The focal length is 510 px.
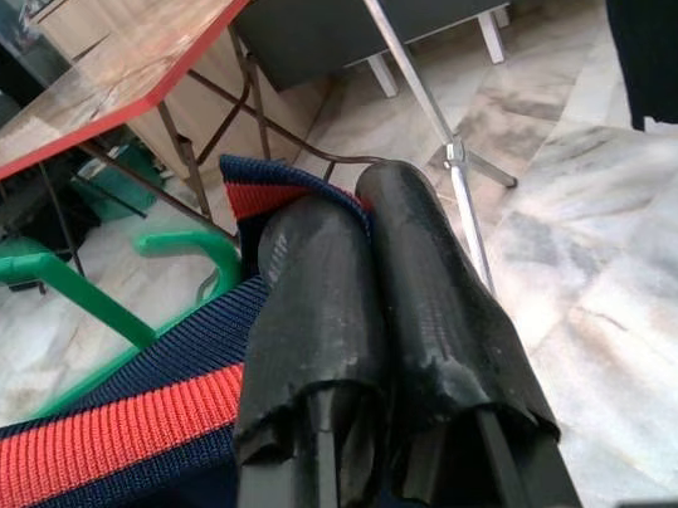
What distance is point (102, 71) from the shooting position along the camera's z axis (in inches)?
39.81

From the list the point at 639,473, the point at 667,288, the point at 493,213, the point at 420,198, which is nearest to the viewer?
the point at 420,198

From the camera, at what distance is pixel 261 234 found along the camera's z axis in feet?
0.303

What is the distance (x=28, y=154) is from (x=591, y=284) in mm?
1009

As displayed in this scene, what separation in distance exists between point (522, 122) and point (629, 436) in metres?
0.875

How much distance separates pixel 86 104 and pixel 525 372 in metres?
0.930

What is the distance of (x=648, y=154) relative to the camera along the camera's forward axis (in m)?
1.068

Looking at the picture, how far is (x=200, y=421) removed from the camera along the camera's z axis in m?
0.083

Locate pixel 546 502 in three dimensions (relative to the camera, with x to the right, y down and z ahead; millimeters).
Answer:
(25, 30, 62)

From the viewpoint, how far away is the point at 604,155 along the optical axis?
44.48 inches

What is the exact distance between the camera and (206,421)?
83 mm

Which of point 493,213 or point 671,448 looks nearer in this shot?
point 671,448

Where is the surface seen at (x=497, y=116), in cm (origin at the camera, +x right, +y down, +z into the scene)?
(45.1, -39.4, 143.5)

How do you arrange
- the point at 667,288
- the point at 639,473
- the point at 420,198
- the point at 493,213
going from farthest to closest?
the point at 493,213 > the point at 667,288 > the point at 639,473 > the point at 420,198

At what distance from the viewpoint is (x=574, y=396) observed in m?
0.827

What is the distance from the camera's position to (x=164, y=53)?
79.0 centimetres

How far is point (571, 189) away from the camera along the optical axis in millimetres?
1114

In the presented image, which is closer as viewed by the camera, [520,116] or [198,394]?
[198,394]

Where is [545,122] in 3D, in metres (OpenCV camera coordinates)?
(0.538, -0.343, 1.310)

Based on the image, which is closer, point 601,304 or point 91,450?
point 91,450

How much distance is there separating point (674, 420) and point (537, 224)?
47.8 cm

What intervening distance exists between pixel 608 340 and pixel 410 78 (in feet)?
1.817

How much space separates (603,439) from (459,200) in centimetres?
44.8
